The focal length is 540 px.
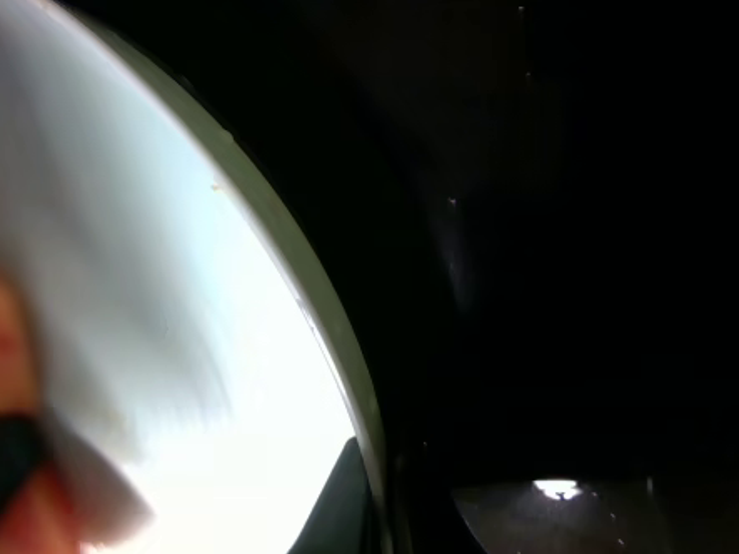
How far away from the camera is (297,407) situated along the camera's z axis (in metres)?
0.106

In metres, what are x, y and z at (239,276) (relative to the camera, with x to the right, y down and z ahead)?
(-0.024, 0.000, 0.102)

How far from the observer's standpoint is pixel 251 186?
94mm

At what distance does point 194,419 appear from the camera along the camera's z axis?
0.119m

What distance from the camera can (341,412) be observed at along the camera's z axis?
0.333 feet

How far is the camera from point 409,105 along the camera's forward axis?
7.8cm

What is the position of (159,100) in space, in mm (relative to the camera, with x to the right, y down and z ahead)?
(-37, -31, 95)

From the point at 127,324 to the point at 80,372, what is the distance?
0.072ft

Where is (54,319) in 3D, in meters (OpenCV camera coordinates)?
(-0.073, 0.010, 0.125)

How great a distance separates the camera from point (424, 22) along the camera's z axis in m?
0.073

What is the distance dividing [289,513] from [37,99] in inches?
3.90

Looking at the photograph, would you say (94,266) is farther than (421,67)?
Yes

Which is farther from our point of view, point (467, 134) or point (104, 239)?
point (104, 239)

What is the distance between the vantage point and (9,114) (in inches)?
4.35

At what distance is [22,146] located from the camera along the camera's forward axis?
0.112 meters

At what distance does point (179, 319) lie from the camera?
112 millimetres

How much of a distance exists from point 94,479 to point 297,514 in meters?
0.058

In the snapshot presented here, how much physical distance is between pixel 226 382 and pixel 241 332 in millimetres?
13

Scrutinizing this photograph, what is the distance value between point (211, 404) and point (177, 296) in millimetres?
25

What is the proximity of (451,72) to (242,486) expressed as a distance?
0.095 meters
